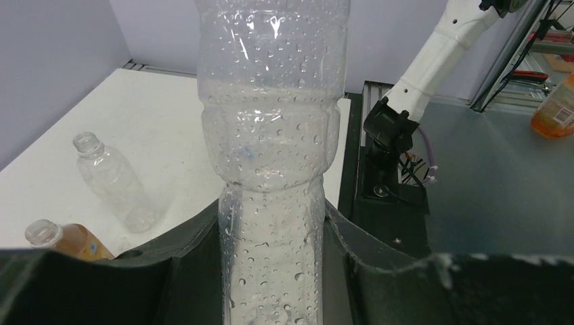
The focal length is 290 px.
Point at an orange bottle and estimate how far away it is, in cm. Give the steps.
Location: (70, 240)
Edges: (26, 228), (107, 248)
Span in pixels = √((107 - 26)² + (248 - 228)²) = 83 px
Actual span ≈ 9.6 cm
Distance = focal length · actual span / span in pixels = 290 · 9.6 / 83 = 33.5 cm
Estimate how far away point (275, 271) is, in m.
0.105
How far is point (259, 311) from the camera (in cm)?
10.7
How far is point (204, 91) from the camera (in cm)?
9.2
